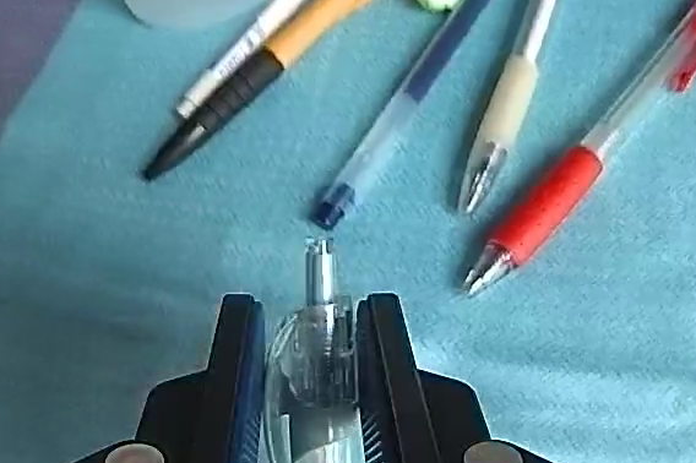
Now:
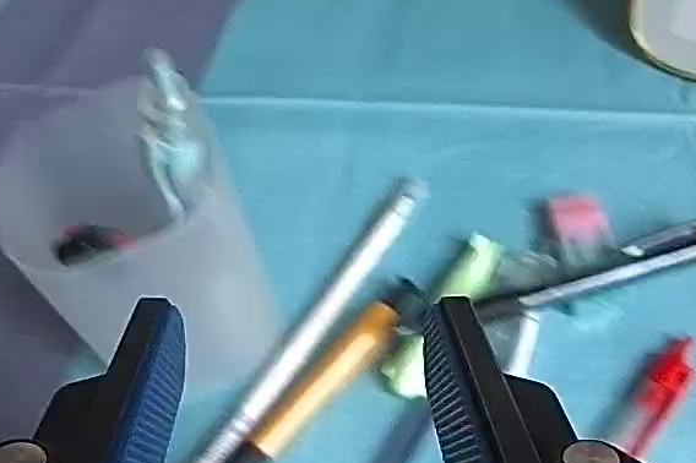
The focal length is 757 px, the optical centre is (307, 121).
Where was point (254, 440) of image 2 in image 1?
[269, 48]
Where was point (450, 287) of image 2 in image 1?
out of view
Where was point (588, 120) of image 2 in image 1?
out of view
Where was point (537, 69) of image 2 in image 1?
out of view
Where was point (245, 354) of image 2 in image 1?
out of view
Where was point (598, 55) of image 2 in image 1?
out of view
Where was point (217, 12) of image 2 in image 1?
out of view
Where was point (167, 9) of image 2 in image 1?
out of view
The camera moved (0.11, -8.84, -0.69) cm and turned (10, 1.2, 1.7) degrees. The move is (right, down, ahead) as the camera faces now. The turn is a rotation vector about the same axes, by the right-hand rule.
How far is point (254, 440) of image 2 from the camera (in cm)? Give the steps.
In image 1: (269, 48)
Lens distortion: too large to triangulate
Estimated depth ≈ 23.7 cm
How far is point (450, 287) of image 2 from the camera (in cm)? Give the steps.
In image 1: out of view, so can't triangulate
Estimated depth ≈ 26.3 cm
